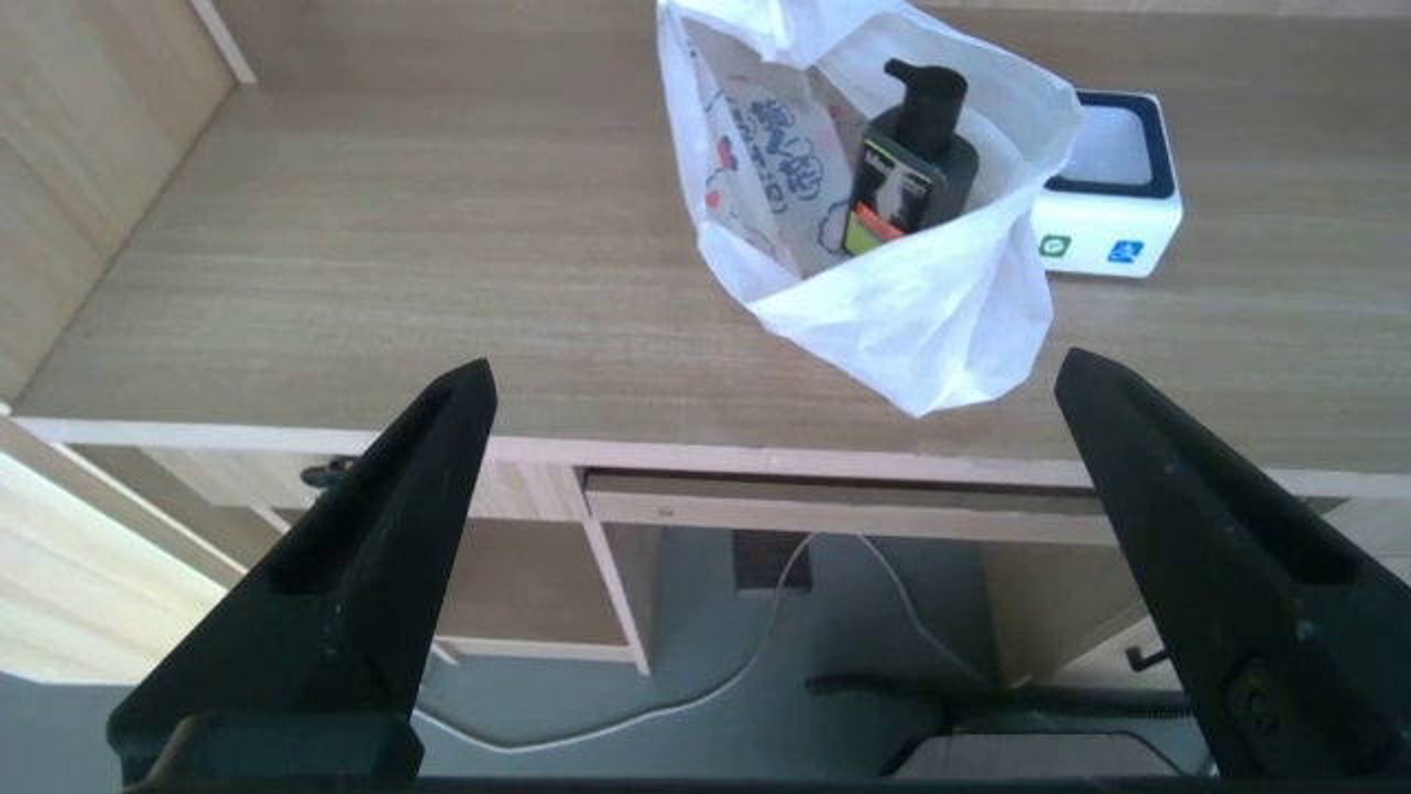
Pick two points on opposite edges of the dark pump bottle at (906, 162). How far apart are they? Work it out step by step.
True size ≈ 6.2 cm
Edges: (861, 154), (976, 175)
Apparent size = √((976 − 861)² + (175 − 154)²) = 117 px
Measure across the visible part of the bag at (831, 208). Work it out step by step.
True size ≈ 16.6 cm
Edges: (688, 208), (1028, 208)
Apparent size = 1028 − 688 = 340 px
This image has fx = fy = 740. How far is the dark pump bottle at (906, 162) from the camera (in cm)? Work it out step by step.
Distance = focal length × true size / apparent size = 740 × 6.2 / 117 = 39.2 cm
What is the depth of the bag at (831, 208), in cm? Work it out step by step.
Distance = focal length × true size / apparent size = 740 × 16.6 / 340 = 36.1 cm
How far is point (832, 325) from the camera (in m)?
0.344
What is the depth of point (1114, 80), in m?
0.582
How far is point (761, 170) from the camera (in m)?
0.497
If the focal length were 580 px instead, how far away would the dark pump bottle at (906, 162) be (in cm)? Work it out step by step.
Distance = focal length × true size / apparent size = 580 × 6.2 / 117 = 30.7 cm
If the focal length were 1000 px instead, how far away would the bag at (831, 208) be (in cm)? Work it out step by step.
Distance = focal length × true size / apparent size = 1000 × 16.6 / 340 = 48.8 cm
